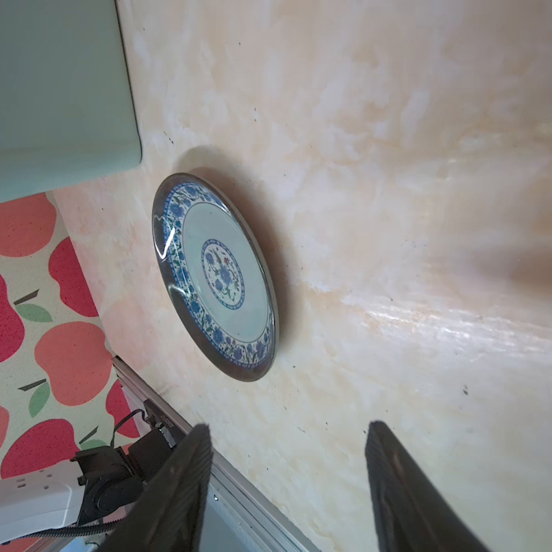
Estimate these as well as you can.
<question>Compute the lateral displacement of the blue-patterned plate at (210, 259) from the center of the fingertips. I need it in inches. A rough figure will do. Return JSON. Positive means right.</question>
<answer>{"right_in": -2}</answer>
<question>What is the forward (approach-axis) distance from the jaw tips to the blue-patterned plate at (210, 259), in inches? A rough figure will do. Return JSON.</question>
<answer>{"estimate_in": 6}</answer>
